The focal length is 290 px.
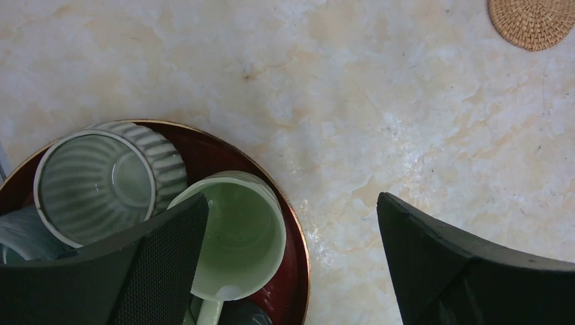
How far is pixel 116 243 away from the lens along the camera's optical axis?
84 mm

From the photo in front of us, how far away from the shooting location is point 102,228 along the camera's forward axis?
0.765 feet

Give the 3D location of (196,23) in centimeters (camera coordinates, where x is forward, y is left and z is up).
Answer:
(28.0, 9.2, 13.4)

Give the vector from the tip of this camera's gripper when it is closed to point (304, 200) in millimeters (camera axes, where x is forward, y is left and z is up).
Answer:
(149, -12, -20)

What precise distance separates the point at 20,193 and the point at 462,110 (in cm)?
43.1

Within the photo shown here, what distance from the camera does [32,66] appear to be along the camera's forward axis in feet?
0.89

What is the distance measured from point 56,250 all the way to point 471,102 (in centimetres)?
39.4

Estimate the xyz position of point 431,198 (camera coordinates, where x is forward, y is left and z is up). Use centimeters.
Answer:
(30.8, -14.7, -3.8)

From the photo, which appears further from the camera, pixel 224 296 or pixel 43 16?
pixel 43 16

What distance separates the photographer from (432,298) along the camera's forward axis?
0.09m

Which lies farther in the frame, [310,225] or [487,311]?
[310,225]

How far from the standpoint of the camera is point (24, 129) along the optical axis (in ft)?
0.90

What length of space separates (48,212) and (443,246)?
0.25m

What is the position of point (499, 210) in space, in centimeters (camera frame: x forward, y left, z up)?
(31.4, -22.4, -5.2)

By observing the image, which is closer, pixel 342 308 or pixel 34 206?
pixel 34 206

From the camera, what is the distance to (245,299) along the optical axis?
294 mm

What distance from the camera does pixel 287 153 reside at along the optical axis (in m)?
0.29

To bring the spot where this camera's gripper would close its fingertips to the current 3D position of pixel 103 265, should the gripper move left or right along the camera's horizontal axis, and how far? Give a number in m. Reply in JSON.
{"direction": "left", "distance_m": 0.043}

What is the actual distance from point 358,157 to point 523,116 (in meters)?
0.19

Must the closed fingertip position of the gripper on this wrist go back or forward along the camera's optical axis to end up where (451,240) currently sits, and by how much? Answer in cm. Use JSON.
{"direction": "back", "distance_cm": 6.2}

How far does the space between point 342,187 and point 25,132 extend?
309 mm

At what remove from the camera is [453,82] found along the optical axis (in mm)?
302

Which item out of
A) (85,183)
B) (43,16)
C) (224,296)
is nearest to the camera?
(224,296)

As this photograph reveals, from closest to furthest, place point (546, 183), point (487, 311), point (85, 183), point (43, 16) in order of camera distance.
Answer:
point (487, 311) < point (85, 183) < point (43, 16) < point (546, 183)

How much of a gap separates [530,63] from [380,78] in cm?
16.4

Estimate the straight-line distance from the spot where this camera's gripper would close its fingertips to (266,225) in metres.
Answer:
0.13

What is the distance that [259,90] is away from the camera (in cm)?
28.8
